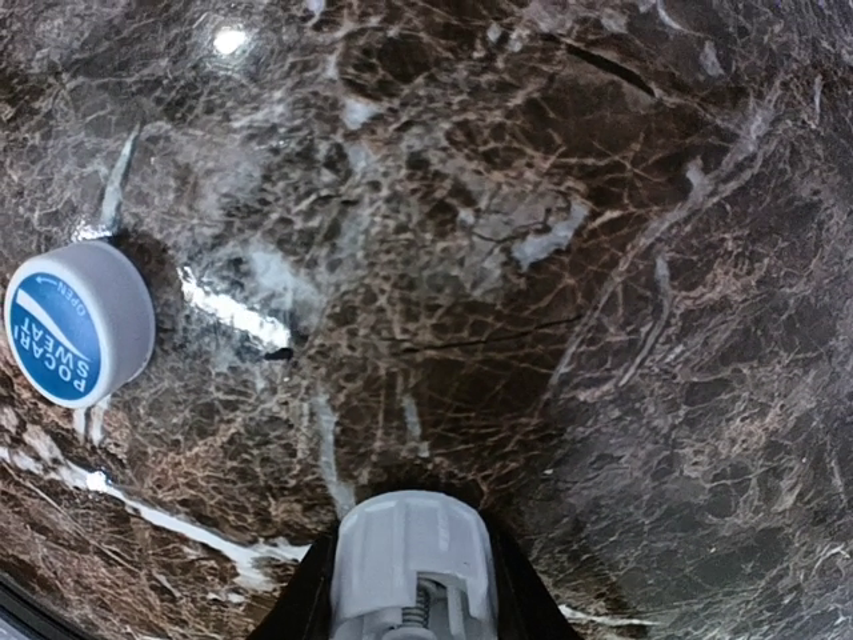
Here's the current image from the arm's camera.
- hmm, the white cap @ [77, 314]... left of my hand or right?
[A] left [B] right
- [A] left
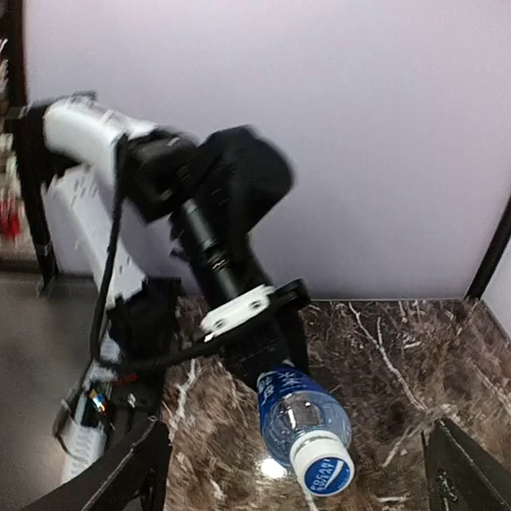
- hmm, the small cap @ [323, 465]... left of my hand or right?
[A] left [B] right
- [B] right
